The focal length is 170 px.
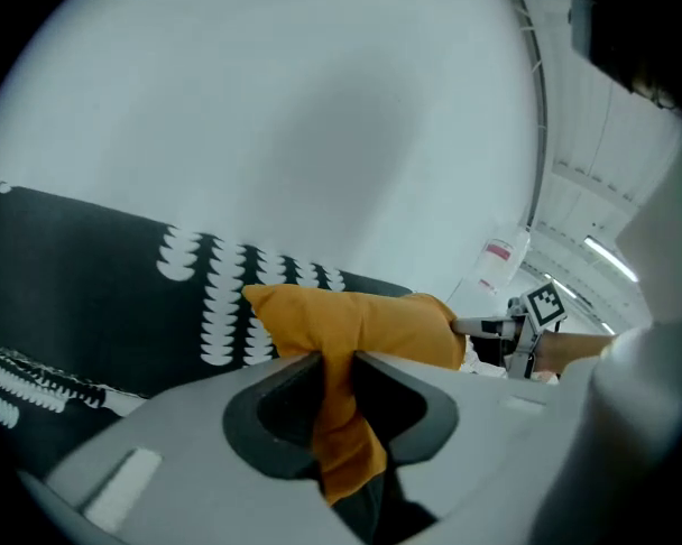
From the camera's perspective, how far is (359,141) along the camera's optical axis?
0.886 feet

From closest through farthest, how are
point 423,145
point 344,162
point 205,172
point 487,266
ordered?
1. point 205,172
2. point 344,162
3. point 423,145
4. point 487,266

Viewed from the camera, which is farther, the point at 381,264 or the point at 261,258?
the point at 381,264

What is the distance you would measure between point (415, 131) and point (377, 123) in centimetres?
11.8

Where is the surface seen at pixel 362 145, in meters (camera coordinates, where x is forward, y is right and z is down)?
(0.277, 0.041, -0.243)

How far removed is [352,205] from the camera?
33.5cm

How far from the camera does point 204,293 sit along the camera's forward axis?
195 millimetres

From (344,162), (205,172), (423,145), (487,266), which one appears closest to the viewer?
(205,172)

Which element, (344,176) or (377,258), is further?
(377,258)

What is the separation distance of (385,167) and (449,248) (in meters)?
0.54

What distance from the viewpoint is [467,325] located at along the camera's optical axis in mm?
244

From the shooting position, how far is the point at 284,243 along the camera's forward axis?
30.1cm

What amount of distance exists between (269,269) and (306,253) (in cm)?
9.4

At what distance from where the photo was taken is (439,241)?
594mm

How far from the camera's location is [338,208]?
0.32 meters

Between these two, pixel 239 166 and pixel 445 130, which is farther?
pixel 445 130

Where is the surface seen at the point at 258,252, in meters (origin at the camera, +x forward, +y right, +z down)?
(0.255, -0.132, -0.031)

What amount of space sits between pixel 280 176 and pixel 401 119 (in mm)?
285

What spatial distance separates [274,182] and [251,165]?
1.70 inches

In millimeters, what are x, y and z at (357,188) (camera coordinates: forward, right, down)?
(320, 33, -169)

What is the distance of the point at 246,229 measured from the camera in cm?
25.5

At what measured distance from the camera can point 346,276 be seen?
14.61 inches

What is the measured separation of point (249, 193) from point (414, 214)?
41.1 centimetres
